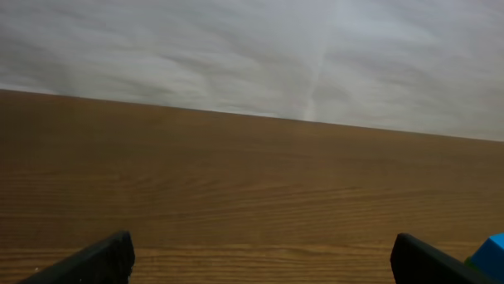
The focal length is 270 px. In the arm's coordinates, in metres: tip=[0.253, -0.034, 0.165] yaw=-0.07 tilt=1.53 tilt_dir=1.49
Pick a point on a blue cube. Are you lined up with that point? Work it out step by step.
Blue cube: at (503, 257)
Spot straight below the gripper: below the image
Error right in the image ≈ 0.205 m
Error up in the image ≈ 0.082 m
Image right, in the arm's axes = (cos(yaw), sin(yaw)) = (cos(-0.07), sin(-0.07)) = (0.998, -0.070)
Image up, in the arm's axes = (-sin(yaw), cos(yaw)) = (0.070, 0.998)
Move = error right × image right + error up × image up = 0.205 × (0.998, -0.070) + 0.082 × (0.070, 0.998) = (0.210, 0.067) m
New position = tip + move = (0.253, -0.034) + (0.210, 0.067) = (0.463, 0.033) m
Distance to move = √(0.210² + 0.067²) = 0.220 m
Lined up (within 0.02 m)? 0.220 ≥ 0.02, so no
